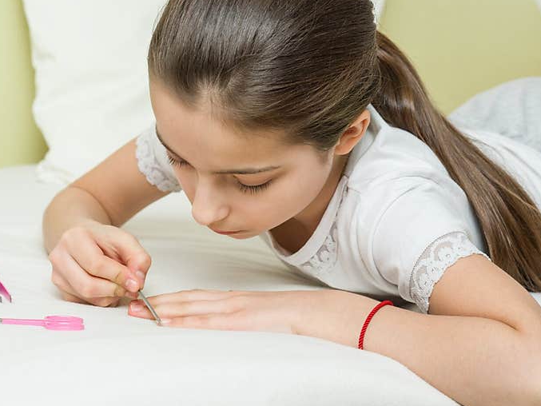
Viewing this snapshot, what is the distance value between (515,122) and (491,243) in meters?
0.64

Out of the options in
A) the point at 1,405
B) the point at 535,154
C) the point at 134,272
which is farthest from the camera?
the point at 535,154

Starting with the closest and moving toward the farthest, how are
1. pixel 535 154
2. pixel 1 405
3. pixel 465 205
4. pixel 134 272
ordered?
pixel 1 405, pixel 134 272, pixel 465 205, pixel 535 154

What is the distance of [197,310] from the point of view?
938 mm

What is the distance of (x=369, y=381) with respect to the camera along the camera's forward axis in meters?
0.78

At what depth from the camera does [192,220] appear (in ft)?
4.89

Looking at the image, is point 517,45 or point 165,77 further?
point 517,45

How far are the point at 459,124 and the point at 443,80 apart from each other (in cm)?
77

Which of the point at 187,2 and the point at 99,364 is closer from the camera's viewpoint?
the point at 99,364

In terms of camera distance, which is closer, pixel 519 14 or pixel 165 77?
pixel 165 77

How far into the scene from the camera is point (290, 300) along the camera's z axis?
37.1 inches

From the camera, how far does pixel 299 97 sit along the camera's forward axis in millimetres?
907

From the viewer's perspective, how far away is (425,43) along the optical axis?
245cm

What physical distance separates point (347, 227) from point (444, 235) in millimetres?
155

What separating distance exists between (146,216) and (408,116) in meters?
0.53

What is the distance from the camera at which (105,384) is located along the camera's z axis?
0.70m

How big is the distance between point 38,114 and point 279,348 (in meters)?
1.11

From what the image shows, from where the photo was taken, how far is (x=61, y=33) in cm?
174

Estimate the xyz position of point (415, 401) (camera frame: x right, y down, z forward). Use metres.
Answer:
(0.13, 0.18, 0.80)

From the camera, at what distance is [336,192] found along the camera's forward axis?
1.08 m

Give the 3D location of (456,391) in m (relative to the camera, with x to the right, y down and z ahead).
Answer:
(0.18, 0.18, 0.83)

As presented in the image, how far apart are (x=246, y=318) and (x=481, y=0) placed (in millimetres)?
1876

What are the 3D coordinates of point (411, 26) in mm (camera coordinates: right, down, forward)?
(388, -483, 2411)
